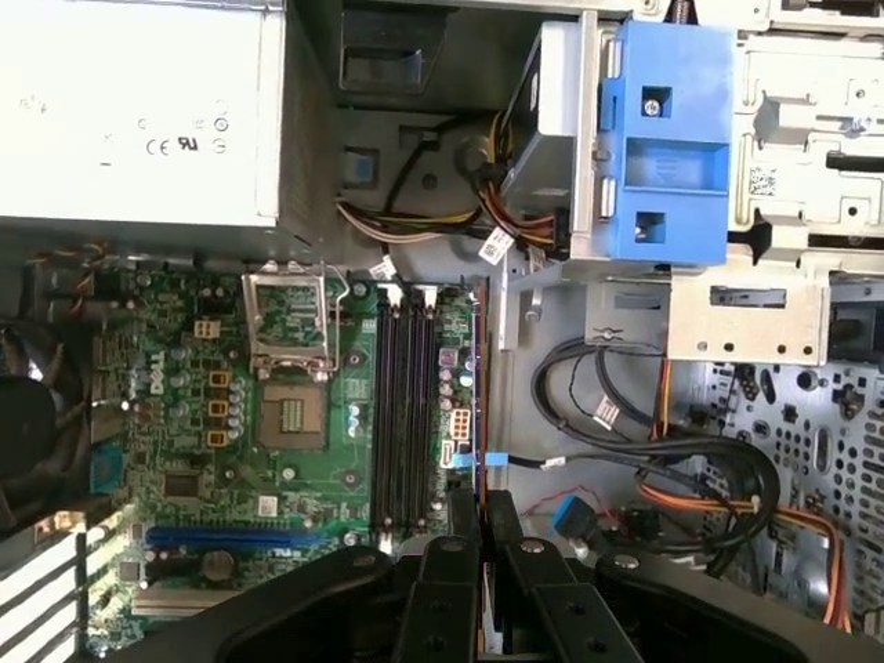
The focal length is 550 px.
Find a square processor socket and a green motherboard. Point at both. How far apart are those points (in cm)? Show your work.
Square processor socket: pixel (293, 408), depth ≈ 33.8 cm
Green motherboard: pixel (235, 475), depth ≈ 33.9 cm
Difference in the image plane ≈ 5.6 cm
Depth difference = 33.9 - 33.8 = 0.1 cm
Straight-line distance = sqrt(difference in the image plane^2 + depth difference^2) = sqrt(5.6^2 + 0.1^2) = 5.6 cm
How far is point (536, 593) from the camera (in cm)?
9.4
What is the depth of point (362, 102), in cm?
33.5
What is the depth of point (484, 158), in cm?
34.8
